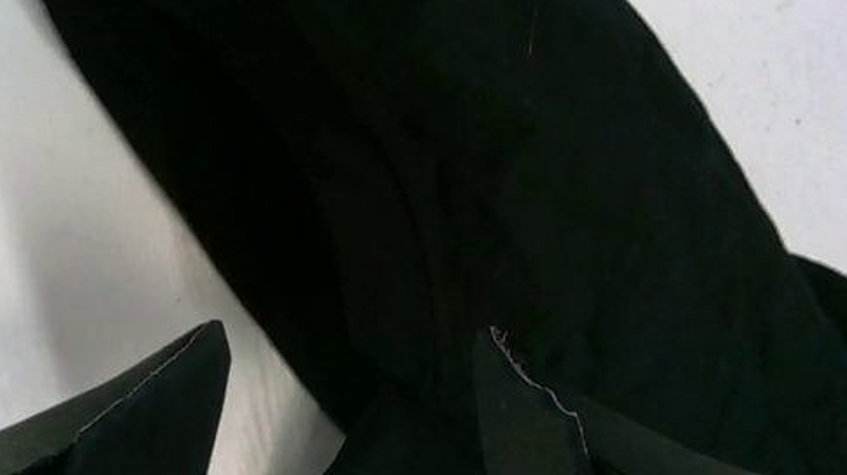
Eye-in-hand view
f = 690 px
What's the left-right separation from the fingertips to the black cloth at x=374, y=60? right: 0.005 m
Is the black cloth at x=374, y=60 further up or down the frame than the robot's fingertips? up
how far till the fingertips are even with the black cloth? about 0.082 m
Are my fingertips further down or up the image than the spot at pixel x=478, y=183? down
